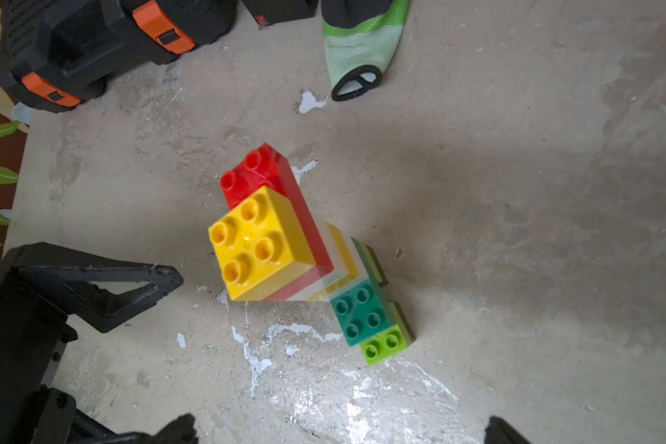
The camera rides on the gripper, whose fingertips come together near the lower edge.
<question>What vertical jog, in the tool frame, puts the fingertips in line with the small square yellow plastic brick near (263,252)? Answer in a sentence.</question>
<answer>Looking through the wrist camera, the vertical separation between the gripper's forward line and the small square yellow plastic brick near (263,252) is 4.2 cm up.</answer>
<question>how much do i slide the jaws over and up or down so they're lined up on the red lego brick near (266,169)
Answer in a sentence.</question>
<answer>The gripper is lined up with the red lego brick near (266,169) once it moves 3.3 cm to the left and 6.2 cm up.</answer>
<question>In the direction the fingers point, how far is the red lego brick near (266,169) ahead of the jaws? Answer in a sentence.</question>
<answer>The approach-axis offset between the TCP and the red lego brick near (266,169) is 8.2 cm.</answer>
<question>Quick one: lateral offset from the jaws to the small square yellow plastic brick near (263,252)? Answer in a sentence.</question>
<answer>Lining my fingers up with the small square yellow plastic brick near (263,252) takes a sideways move of 2.7 cm to the left.</answer>
<question>Give the along-axis distance from the fingertip plane to the small square yellow plastic brick near (263,252). Answer in a sentence.</question>
<answer>Depth-wise, along the approach, the small square yellow plastic brick near (263,252) lies in front of the fingers by 3.9 cm.</answer>
